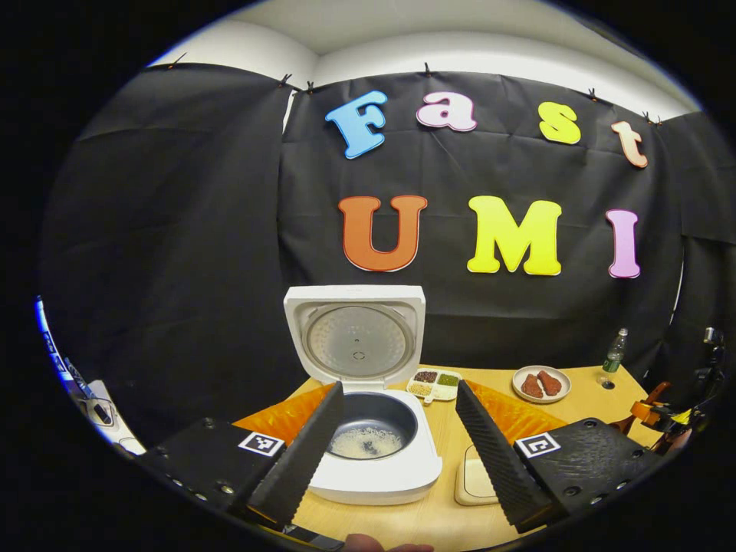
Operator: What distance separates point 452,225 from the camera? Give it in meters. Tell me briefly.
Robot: In camera coordinates, point 452,225 has a depth of 0.752 m.
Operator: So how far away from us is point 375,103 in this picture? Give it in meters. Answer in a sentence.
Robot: The distance from the camera to point 375,103 comes out to 0.731 m.
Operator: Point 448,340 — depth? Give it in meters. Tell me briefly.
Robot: Along the camera's viewing axis, point 448,340 is 0.793 m out.
